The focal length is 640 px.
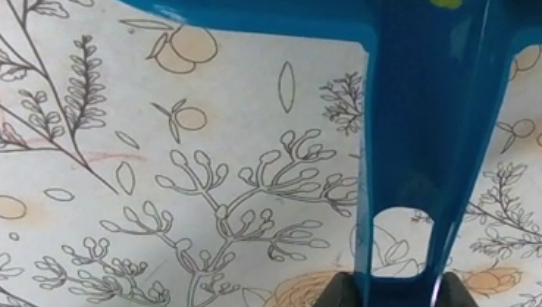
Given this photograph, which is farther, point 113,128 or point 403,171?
point 113,128

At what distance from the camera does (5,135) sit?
15.3 cm

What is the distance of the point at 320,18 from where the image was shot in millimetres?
89

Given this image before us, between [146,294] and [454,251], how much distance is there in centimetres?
9.5

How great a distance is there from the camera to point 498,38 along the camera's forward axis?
89mm

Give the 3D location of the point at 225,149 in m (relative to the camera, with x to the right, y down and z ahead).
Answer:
(-0.010, -0.001, 0.158)

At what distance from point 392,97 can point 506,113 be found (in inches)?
2.44

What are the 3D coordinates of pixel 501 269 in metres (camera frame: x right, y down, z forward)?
(0.076, 0.038, 0.199)

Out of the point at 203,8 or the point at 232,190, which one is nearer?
the point at 203,8

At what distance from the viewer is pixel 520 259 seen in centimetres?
19.5

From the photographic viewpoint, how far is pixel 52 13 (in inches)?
5.16

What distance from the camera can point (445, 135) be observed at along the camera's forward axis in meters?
0.103

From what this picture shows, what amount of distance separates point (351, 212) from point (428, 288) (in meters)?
0.049

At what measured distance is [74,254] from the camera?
0.185 metres

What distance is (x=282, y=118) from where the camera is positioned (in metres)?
0.150

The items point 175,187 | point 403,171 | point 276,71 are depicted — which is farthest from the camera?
point 175,187

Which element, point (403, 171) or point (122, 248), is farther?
point (122, 248)

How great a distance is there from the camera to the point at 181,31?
13.3 cm

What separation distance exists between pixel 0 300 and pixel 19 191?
51 millimetres

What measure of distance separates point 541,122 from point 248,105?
7.2 centimetres

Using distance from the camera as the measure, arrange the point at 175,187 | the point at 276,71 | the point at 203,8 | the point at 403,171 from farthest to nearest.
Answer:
the point at 175,187 → the point at 276,71 → the point at 403,171 → the point at 203,8

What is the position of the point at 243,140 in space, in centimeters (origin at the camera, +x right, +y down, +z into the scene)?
(-0.6, -0.3, 15.5)
